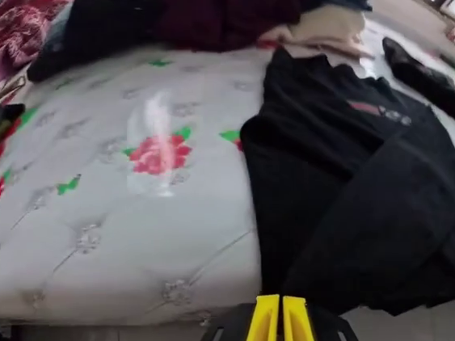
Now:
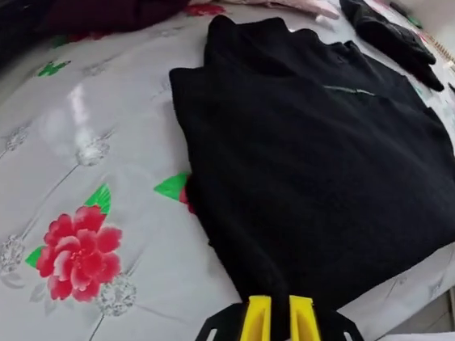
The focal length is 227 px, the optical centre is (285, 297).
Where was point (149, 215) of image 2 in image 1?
[211, 144]
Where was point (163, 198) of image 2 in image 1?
[222, 138]
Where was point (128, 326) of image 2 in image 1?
[173, 192]
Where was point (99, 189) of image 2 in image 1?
[184, 127]
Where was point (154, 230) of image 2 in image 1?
[211, 151]
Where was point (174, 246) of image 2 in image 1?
[220, 161]
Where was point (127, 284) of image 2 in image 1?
[183, 172]
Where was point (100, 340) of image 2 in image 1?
[151, 196]
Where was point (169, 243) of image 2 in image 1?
[217, 158]
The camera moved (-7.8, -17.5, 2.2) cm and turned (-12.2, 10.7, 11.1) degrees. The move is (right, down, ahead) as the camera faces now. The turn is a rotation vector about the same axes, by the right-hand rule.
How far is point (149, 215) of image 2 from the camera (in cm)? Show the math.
Same point in image 1: (211, 144)
Lens distortion: too large to triangulate
Depth by eye: about 18.2 cm
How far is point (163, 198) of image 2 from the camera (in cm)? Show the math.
Same point in image 1: (222, 138)
Lens distortion: too large to triangulate
Depth by eye: about 18.8 cm
